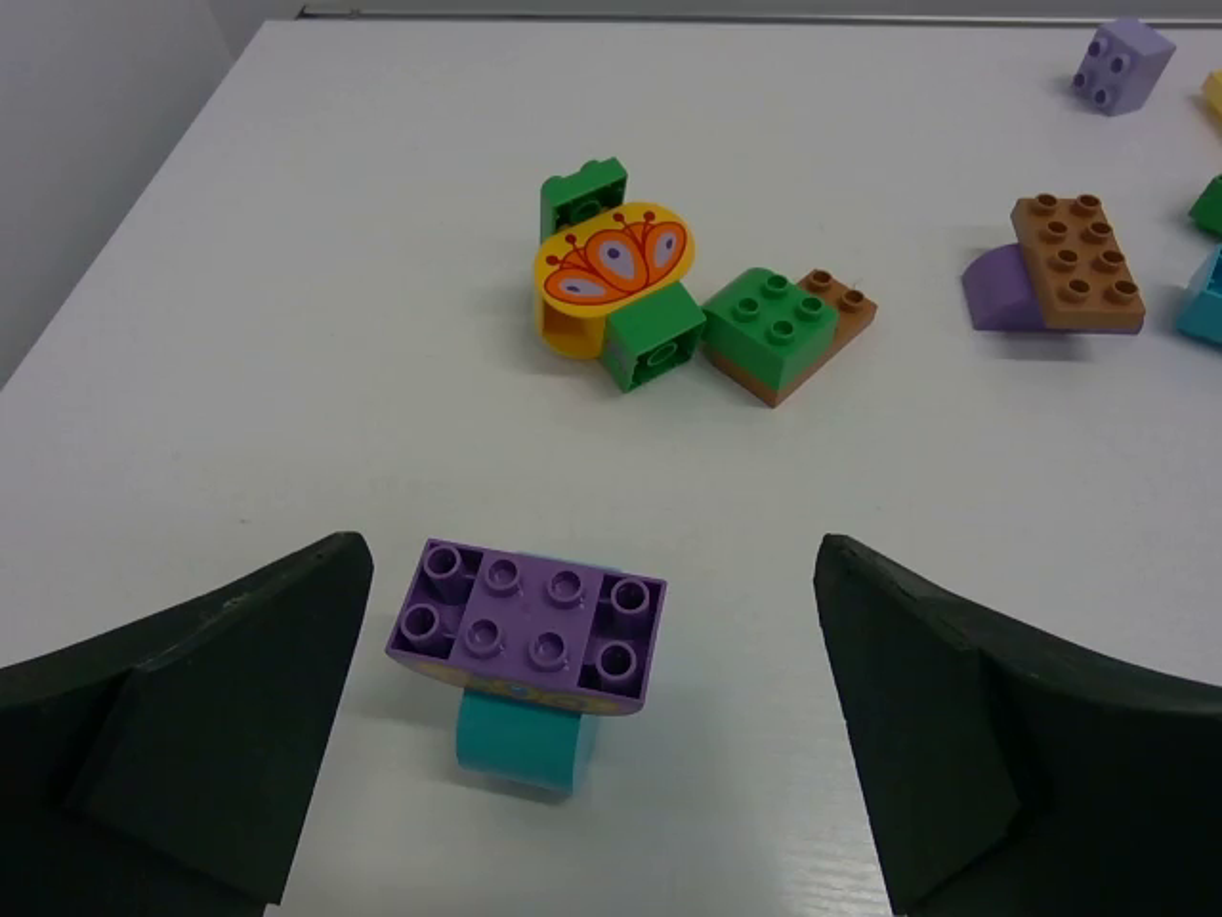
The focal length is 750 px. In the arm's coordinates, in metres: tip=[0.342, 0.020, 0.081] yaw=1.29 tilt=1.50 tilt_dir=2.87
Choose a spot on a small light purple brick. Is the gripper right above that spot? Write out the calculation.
Small light purple brick: pixel (1123, 62)
Going straight down, the gripper lands at: (597, 614)
Offset right in the picture ≈ 0.245 m
Offset up in the picture ≈ 0.289 m
Picture right, in the arm's axes = (cos(yaw), sin(yaw)) = (cos(1.29), sin(1.29)) = (0.277, 0.961)
Picture up, in the arm's axes = (-sin(yaw), cos(yaw)) = (-0.961, 0.277)
Move = offset right * picture right + offset up * picture up = 0.245 * (0.277, 0.961) + 0.289 * (-0.961, 0.277) = (-0.210, 0.315) m
New position = tip + move = (0.342, 0.020) + (-0.210, 0.315) = (0.132, 0.335) m
Length of the move = sqrt((-0.210)^2 + 0.315^2) = 0.379 m
Lined up (within 0.02 m)? 0.379 >= 0.02, so no
